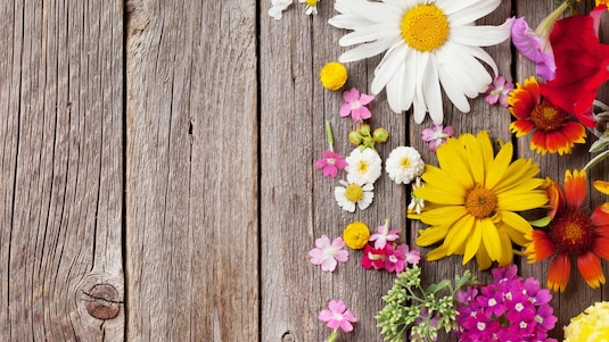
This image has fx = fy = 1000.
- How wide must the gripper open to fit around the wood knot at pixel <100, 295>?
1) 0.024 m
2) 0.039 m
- 1) 0.024 m
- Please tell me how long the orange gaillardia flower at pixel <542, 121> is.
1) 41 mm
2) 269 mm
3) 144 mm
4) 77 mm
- 1) 41 mm
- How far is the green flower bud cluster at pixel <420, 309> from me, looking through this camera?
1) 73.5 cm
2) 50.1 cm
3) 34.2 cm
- 2) 50.1 cm
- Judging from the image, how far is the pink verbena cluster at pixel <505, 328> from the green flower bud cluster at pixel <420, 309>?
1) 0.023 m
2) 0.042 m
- 2) 0.042 m
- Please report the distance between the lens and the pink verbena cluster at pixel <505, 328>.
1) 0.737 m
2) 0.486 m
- 2) 0.486 m
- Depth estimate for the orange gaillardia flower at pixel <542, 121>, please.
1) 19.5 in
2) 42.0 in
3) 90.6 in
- 1) 19.5 in
